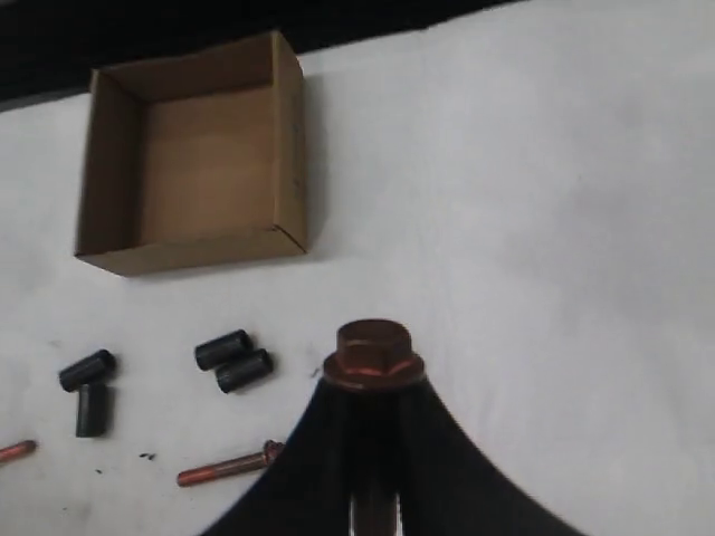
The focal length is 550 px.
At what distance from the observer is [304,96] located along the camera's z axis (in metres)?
0.419

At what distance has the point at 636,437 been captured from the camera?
312 millimetres

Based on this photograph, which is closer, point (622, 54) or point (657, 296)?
point (657, 296)

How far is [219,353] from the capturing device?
352 millimetres

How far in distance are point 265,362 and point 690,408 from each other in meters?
0.247

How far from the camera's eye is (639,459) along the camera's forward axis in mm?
308

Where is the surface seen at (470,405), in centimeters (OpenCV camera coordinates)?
(6.5, 9.6, 33.3)

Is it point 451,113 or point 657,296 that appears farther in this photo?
point 451,113

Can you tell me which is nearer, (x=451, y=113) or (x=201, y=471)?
(x=201, y=471)

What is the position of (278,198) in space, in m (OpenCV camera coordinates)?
(-0.051, -0.029, 0.338)

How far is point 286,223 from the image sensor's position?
1.132 feet

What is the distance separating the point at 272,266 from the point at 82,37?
27.6 centimetres

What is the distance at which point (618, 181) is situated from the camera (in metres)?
0.355

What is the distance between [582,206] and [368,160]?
0.477ft

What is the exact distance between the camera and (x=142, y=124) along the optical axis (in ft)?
1.423

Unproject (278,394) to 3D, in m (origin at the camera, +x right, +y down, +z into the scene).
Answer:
(-0.053, 0.096, 0.355)

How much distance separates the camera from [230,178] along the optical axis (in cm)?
40.5

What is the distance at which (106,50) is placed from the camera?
467 millimetres

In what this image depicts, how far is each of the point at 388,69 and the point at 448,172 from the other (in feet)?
0.310

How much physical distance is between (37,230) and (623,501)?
436 millimetres

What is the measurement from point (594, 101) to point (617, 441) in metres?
0.215
